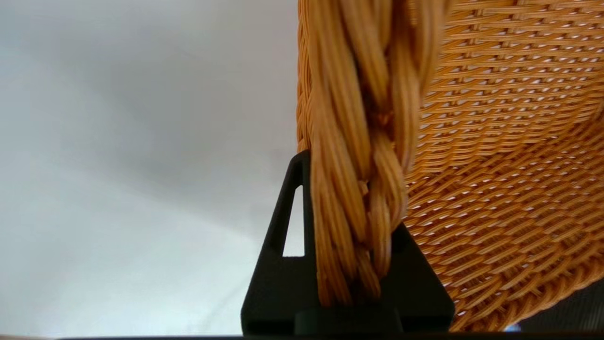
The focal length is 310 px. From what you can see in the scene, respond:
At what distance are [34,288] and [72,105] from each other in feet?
0.42

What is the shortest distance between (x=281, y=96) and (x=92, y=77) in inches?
4.13

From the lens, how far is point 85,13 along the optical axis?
0.475ft

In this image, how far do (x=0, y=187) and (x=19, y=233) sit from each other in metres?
0.03

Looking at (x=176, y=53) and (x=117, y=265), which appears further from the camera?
(x=117, y=265)

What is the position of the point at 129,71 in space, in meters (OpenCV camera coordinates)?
(-0.096, -0.055, 0.162)

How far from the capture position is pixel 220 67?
18.0 cm

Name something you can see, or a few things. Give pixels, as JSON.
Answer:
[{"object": "rim strands", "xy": [358, 189]}]

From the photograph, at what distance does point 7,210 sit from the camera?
170 millimetres

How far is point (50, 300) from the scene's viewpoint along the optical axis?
203 millimetres

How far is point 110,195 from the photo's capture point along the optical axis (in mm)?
188

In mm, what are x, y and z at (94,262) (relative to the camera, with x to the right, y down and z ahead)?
(-143, 59, 203)

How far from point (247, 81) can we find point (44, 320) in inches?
8.45

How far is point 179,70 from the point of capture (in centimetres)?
17.2

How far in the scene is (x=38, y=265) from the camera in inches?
7.47

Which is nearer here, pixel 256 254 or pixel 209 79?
pixel 209 79

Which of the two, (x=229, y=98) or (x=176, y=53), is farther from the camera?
(x=229, y=98)

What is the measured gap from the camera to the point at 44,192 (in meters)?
0.17
